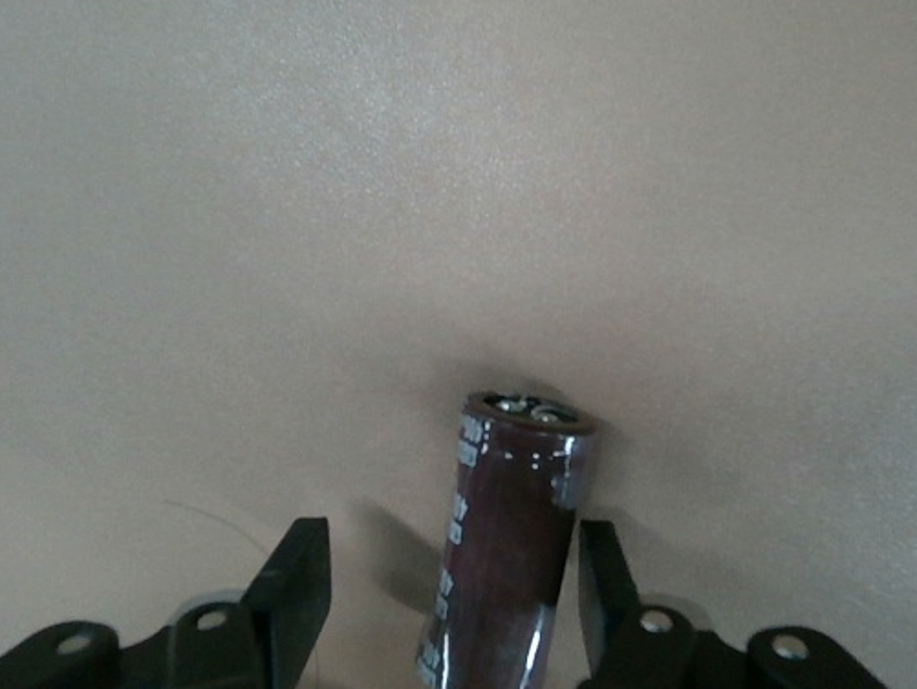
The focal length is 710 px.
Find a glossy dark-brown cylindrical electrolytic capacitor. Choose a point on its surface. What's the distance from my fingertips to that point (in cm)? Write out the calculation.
Where the fingertips would meet: at (451, 578), depth ≈ 16.4 cm
Glossy dark-brown cylindrical electrolytic capacitor: at (524, 444), depth ≈ 13.9 cm
Ahead = object depth - fingertip depth = 13.9 - 16.4 = -2.5 cm
Right of the fingertips ≈ 1.6 cm
Down from the fingertips ≈ -3.6 cm
Straight-line distance = sqrt(ahead^2 + right^2 + down^2) = sqrt((-2.5)^2 + 1.6^2 + (-3.6)^2) = 4.7 cm
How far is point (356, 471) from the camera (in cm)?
17.3
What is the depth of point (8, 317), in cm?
18.2
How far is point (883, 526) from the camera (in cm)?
15.8
